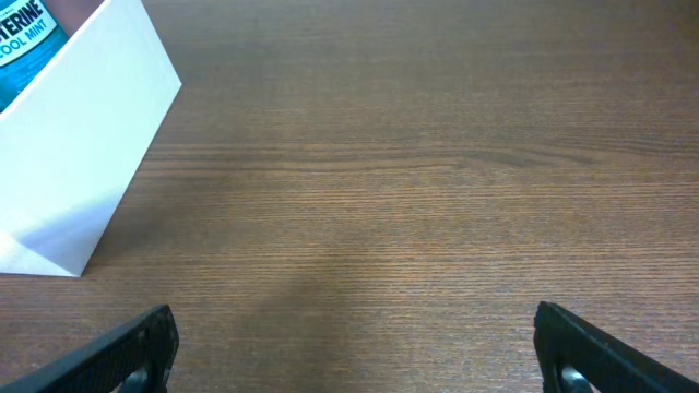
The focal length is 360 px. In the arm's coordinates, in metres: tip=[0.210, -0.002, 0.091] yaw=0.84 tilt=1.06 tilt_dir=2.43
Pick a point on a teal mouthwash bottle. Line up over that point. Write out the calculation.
Teal mouthwash bottle: pixel (33, 36)
Where the gripper would land: (353, 385)
Error right in the picture: about -0.208 m
Error up in the picture: about 0.192 m
Picture right, in the arm's axes = (cos(yaw), sin(yaw)) = (cos(0.84), sin(0.84)) = (0.667, 0.745)
Picture up, in the arm's axes = (-sin(yaw), cos(yaw)) = (-0.745, 0.667)
Move = error right * picture right + error up * picture up = -0.208 * (0.667, 0.745) + 0.192 * (-0.745, 0.667) = (-0.282, -0.027) m
Goal = tip + move = (0.210, -0.002) + (-0.282, -0.027) = (-0.072, -0.029) m
Distance to move = sqrt((-0.282)^2 + (-0.027)^2) = 0.283 m
Lined up before moving (within 0.02 m)? 0.283 >= 0.02, so no
